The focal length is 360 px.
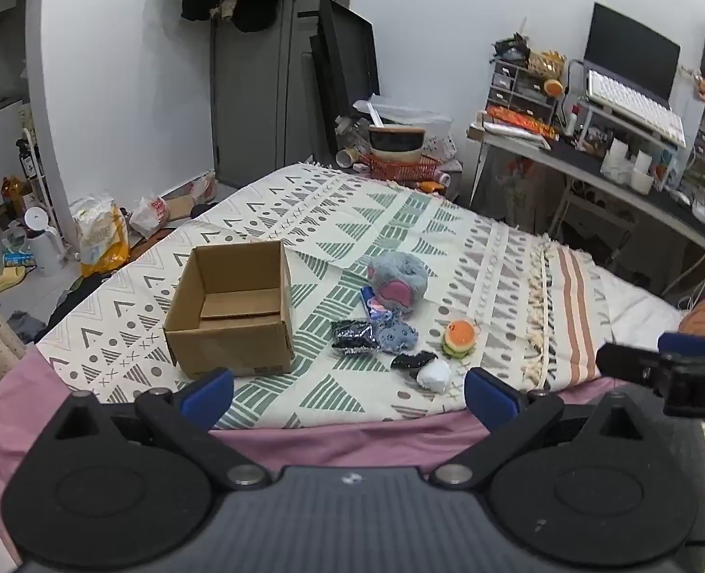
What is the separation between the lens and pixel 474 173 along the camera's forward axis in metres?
0.933

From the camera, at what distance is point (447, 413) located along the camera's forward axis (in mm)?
439

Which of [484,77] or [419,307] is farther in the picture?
[484,77]

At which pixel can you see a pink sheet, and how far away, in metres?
[354,440], 0.399 metres

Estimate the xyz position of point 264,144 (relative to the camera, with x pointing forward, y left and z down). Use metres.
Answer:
(1.659, 0.444, -0.714)

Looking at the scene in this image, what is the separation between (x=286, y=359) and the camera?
44.4 centimetres

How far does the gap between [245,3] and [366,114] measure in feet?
2.705

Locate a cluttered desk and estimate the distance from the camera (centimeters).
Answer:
[593,158], 80.5 centimeters

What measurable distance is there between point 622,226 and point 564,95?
47.8 centimetres

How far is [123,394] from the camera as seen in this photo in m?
0.419

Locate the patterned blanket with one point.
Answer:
(450,235)

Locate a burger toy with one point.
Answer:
(460,340)

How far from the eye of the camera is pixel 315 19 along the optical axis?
46.03 inches

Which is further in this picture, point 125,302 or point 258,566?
point 125,302

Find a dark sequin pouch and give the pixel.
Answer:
[352, 337]

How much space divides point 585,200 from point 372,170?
704mm

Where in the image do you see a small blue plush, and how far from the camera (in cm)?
(397,335), 51.5 cm

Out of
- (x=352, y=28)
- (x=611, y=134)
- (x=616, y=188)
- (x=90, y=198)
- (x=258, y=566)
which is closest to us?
(x=258, y=566)

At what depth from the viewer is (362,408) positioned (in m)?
0.426

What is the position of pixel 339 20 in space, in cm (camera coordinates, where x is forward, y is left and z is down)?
(90.3, 3.9, -84.6)

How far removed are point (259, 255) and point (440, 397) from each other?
1.160ft

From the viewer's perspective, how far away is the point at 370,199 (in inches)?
34.51

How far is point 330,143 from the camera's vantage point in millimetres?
1106
